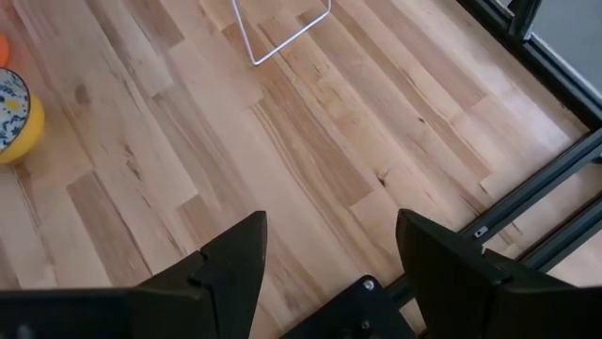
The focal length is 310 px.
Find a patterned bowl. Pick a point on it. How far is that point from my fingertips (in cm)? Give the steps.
Where the fingertips would meet: pixel (336, 222), depth ≈ 10.9 cm
Patterned bowl: pixel (22, 128), depth ≈ 32.2 cm
Forward = object depth − fingertip depth = 32.2 − 10.9 = 21.3 cm
Right of the fingertips ≈ -31.5 cm
Down from the fingertips ≈ -6.3 cm
Total distance = √(forward² + right² + down²) = √(21.3² + (-31.5)² + (-6.3)²) = 38.5 cm
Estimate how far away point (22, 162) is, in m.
0.376
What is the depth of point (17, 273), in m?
0.343
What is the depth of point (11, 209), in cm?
36.2
